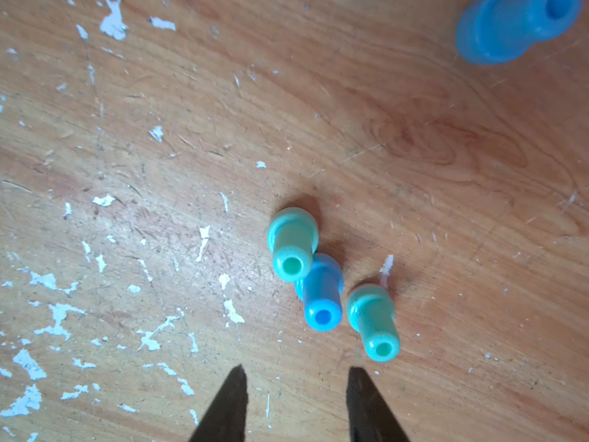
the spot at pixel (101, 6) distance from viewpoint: 12.4 cm.
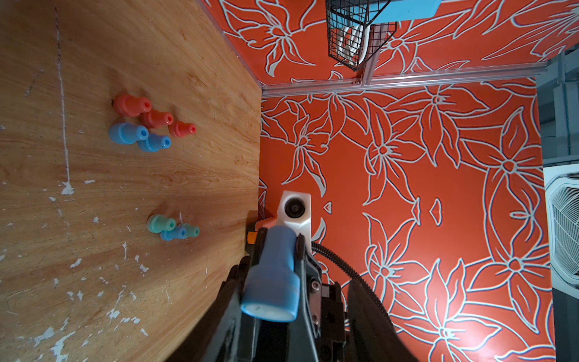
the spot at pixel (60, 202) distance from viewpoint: 20.9 cm.
